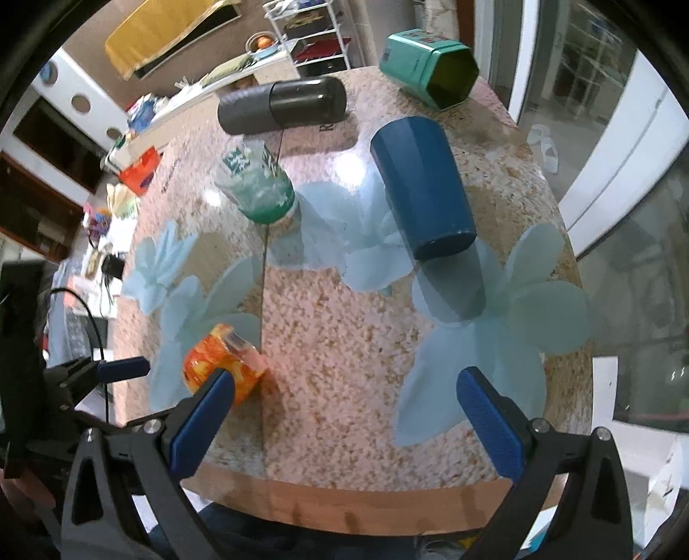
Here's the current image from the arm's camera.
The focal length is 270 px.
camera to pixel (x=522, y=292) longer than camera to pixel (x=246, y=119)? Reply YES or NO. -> NO
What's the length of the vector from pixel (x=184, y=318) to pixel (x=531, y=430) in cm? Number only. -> 34.3
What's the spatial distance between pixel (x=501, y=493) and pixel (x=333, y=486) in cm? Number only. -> 15.7
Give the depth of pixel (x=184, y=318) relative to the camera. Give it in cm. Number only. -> 28.3
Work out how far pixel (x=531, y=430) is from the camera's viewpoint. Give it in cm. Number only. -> 6.1
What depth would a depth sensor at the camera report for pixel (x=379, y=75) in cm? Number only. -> 32.8
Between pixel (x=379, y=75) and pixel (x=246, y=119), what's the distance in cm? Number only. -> 23.2
